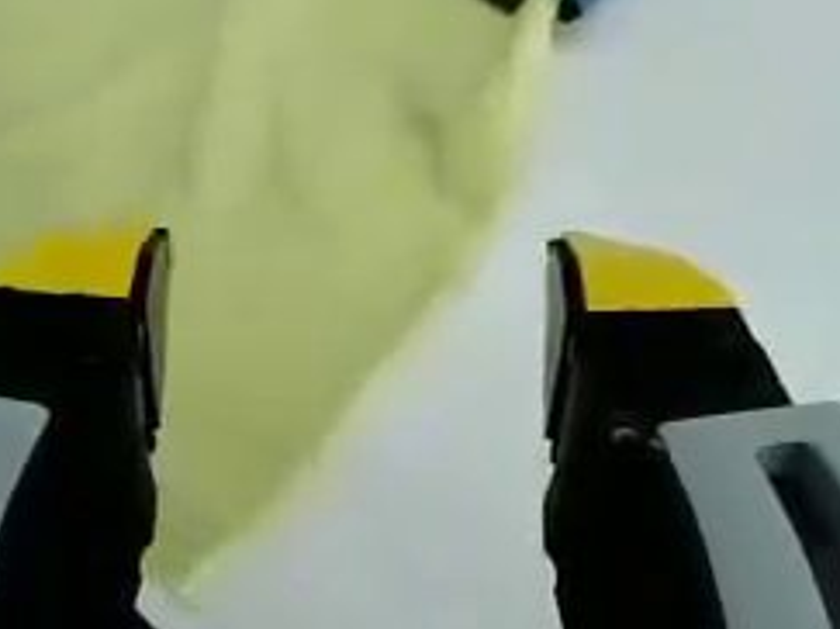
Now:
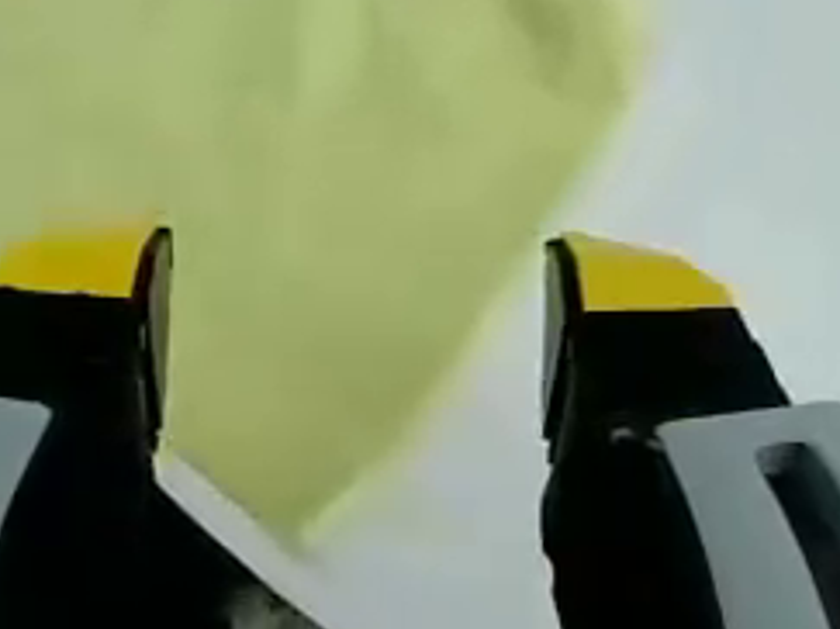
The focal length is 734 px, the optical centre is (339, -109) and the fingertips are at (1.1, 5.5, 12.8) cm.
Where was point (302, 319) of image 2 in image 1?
[190, 398]
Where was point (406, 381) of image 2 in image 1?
[278, 460]
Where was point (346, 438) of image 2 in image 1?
[222, 508]
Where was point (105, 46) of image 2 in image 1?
[26, 131]
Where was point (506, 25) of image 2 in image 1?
[398, 136]
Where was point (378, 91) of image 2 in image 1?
[274, 190]
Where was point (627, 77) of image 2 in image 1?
[506, 193]
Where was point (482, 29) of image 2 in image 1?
[373, 140]
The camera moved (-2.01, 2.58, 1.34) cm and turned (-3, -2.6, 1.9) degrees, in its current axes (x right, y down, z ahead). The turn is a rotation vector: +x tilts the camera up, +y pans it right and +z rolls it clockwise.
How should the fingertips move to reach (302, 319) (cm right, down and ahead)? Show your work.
In image 1: (190, 398)
Lens distortion: too large to triangulate
Depth ≈ 15.7 cm
Right of the camera ≈ -0.9 cm
Down from the camera ≈ 10.4 cm
Offset = (right, down, depth) - fingertips = (-0.9, 10.4, 15.7) - (1.1, 5.5, 12.8) = (-2.0, 4.9, 2.9) cm
Would closing now pinch that exact spot? no
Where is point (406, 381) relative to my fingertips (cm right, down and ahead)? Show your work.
In image 1: (278, 460)
Lens distortion: too large to triangulate
Depth ≈ 14.1 cm
Right of the camera ≈ 1.5 cm
Down from the camera ≈ 11.3 cm
Offset = (right, down, depth) - fingertips = (1.5, 11.3, 14.1) - (1.1, 5.5, 12.8) = (0.4, 5.8, 1.3) cm
Would closing now pinch that exact spot? no
